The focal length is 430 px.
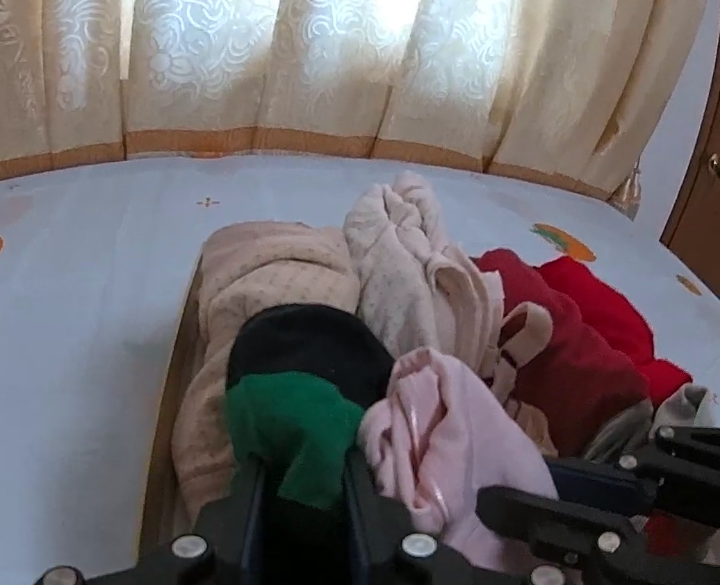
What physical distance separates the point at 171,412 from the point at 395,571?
4.49 inches

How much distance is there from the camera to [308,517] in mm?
92

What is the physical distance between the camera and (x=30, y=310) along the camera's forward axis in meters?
0.21

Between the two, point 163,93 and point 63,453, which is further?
point 163,93

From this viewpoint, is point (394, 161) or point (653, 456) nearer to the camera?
point (653, 456)

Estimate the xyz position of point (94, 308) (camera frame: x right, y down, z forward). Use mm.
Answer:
(-158, 5, 219)

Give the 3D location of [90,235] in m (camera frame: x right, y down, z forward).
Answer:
(-0.210, -0.053, 0.287)

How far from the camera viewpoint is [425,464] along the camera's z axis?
0.367 ft

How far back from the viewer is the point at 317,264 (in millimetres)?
173

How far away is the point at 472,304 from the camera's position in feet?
0.62

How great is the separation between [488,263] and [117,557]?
0.781ft

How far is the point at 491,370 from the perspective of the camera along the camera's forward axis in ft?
0.65

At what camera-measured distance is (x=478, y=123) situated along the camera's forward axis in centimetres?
54.3

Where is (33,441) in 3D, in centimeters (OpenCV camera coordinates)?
(-14.5, 6.2, 13.9)

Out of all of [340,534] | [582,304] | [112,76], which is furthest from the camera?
[112,76]

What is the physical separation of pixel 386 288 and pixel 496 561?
0.13 meters

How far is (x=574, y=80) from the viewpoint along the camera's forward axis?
50.7cm

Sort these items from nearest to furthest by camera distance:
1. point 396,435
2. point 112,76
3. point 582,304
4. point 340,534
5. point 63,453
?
point 340,534 → point 396,435 → point 63,453 → point 582,304 → point 112,76

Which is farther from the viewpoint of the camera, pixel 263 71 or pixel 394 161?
pixel 394 161

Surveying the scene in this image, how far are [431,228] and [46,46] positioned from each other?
439mm

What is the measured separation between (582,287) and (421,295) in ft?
0.46

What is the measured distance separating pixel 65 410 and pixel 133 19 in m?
0.40

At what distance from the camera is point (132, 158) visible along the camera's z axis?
0.44 meters
